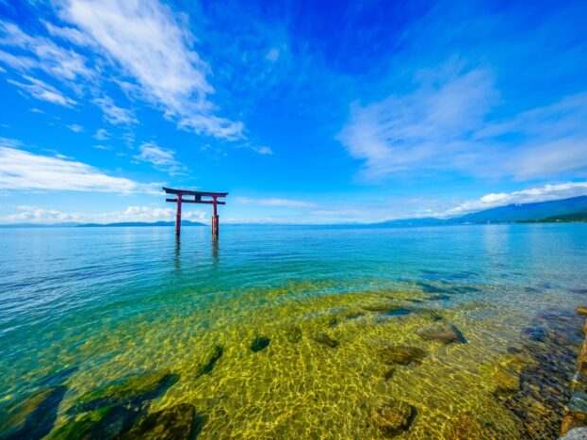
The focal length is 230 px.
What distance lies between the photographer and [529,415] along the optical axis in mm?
4704

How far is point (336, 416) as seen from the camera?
199 inches

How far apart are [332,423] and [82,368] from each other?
7379 mm

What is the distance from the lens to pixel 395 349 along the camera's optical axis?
24.4 ft

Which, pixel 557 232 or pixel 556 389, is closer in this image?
pixel 556 389

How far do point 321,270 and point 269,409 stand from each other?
14063mm

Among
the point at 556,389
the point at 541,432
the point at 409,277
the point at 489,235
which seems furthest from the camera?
the point at 489,235

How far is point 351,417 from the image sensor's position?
16.4ft

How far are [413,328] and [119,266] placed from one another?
24.4 metres

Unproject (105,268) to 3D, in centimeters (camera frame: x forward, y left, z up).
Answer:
(2009, 1624, -437)

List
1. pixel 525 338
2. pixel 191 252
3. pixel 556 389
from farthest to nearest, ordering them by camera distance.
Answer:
1. pixel 191 252
2. pixel 525 338
3. pixel 556 389

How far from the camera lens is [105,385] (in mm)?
6177

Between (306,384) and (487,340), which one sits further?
(487,340)

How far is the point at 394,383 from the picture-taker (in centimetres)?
591

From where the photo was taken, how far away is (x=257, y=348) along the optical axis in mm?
7823

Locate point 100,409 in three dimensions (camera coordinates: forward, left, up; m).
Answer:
(5.42, 4.50, -4.47)

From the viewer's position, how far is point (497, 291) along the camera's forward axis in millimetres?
12972

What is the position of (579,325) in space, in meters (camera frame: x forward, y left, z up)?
(8.55, -11.47, -4.27)

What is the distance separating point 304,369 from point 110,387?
5.20m

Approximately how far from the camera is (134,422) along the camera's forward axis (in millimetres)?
4996

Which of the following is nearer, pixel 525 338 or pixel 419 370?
pixel 419 370

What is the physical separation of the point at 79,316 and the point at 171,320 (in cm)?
430

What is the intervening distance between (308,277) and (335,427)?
11936mm
